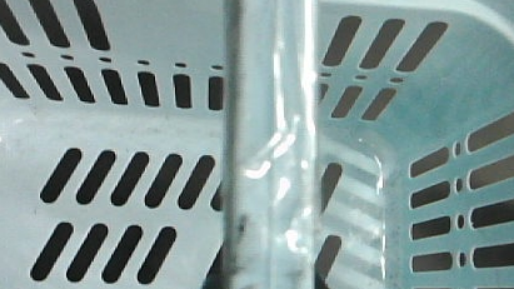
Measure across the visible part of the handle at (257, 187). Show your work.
Real size ≈ 1.3 cm
Endpoints: (224, 187), (317, 187)
Size in pixels = 317 - 224 = 93 px
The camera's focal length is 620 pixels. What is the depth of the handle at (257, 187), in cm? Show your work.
Distance = focal length × real size / size in pixels = 620 × 1.3 / 93 = 8.7 cm
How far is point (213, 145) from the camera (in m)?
0.343
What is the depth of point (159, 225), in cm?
33.3
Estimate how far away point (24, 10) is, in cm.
23.4
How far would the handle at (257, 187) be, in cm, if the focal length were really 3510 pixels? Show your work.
Distance = focal length × real size / size in pixels = 3510 × 1.3 / 93 = 49.1 cm
